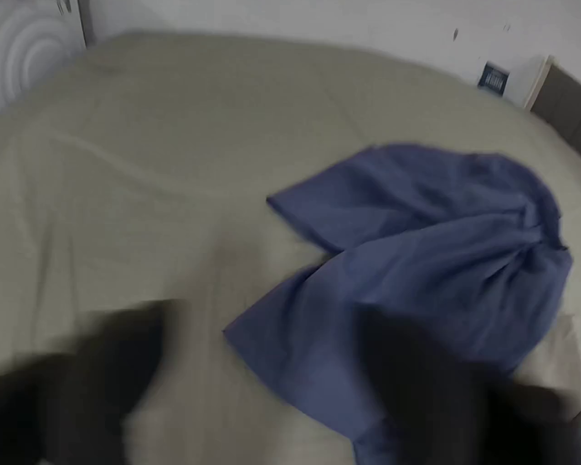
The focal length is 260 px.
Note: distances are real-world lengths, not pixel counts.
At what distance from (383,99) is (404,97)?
80 millimetres

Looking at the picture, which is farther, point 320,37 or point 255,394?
point 320,37

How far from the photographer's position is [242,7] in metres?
0.691

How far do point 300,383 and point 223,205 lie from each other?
17.2cm

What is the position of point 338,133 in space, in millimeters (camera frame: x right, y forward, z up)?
(71, 349, 140)

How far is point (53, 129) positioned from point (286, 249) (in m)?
0.418

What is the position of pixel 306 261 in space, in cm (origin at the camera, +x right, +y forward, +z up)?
(1.4, 22.3, -2.6)

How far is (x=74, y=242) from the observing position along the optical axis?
19.0cm

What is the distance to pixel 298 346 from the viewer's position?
17.5 cm

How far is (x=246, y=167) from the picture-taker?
0.280m

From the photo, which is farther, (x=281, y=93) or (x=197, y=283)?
(x=281, y=93)

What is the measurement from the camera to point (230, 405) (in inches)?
5.88

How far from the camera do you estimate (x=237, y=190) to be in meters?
0.258

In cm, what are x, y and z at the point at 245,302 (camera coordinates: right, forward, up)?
(-3.4, 19.4, -5.4)

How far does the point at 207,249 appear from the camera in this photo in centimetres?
21.5

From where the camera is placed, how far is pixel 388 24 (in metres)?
0.729

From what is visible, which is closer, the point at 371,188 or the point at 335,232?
the point at 335,232

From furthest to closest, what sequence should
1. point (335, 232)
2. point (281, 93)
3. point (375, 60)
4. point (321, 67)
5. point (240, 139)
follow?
1. point (375, 60)
2. point (321, 67)
3. point (281, 93)
4. point (240, 139)
5. point (335, 232)

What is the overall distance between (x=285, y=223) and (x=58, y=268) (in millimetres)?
222

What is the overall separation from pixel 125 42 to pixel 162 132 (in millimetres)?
640

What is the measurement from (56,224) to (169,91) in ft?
0.987

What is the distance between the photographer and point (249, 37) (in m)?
0.653

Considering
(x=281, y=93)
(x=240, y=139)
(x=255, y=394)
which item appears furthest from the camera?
(x=281, y=93)
